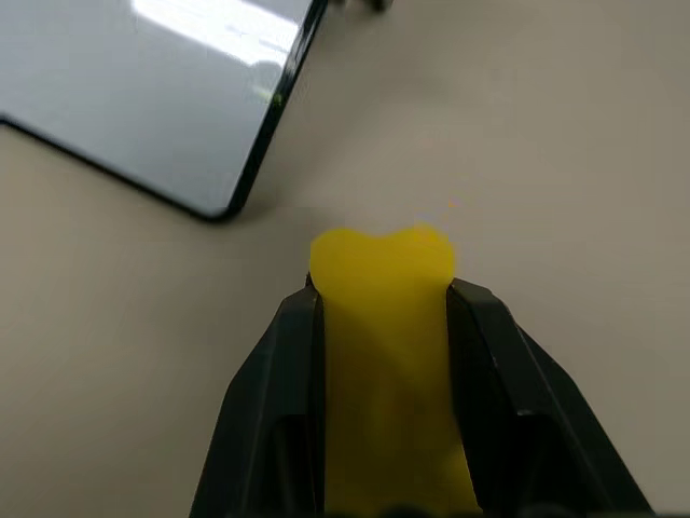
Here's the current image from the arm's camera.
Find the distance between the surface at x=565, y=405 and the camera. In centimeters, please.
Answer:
About 6.2 centimeters from the camera.
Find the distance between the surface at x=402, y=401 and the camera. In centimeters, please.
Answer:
About 8.4 centimeters from the camera.
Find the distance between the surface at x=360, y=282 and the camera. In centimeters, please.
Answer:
About 9.1 centimeters from the camera.
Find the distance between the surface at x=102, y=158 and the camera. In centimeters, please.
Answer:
About 12.3 centimeters from the camera.
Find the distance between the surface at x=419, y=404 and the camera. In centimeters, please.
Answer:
About 8.4 centimeters from the camera.
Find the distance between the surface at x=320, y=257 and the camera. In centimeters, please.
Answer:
About 9.3 centimeters from the camera.
